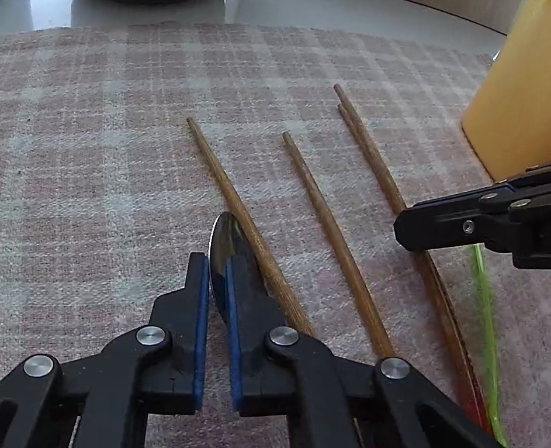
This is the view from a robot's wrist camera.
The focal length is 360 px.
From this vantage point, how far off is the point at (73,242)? approx. 12.9 cm
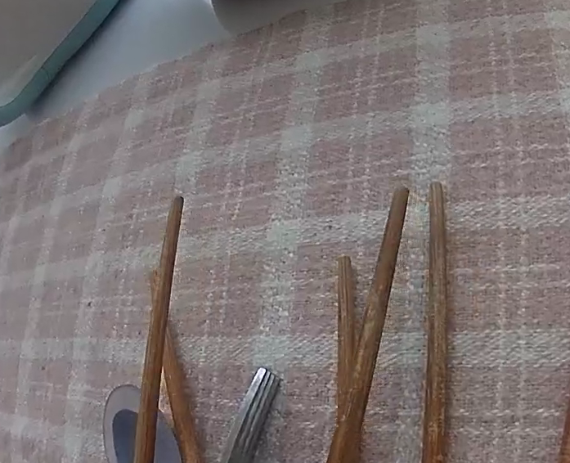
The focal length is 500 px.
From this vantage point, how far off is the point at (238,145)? approx. 19.7 cm
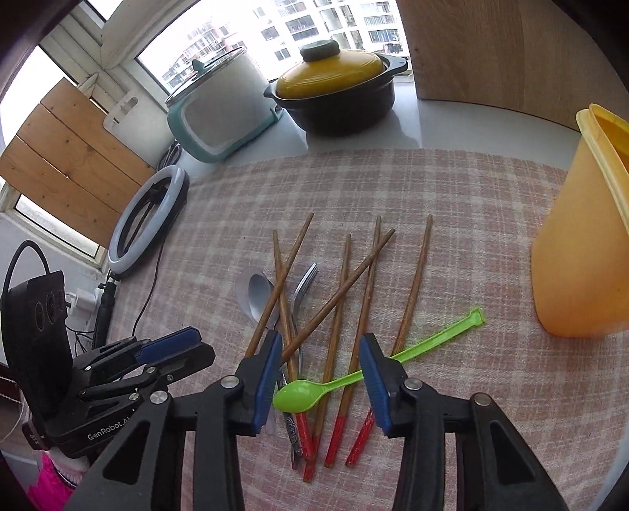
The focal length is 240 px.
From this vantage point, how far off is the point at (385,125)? approx. 26.6 cm
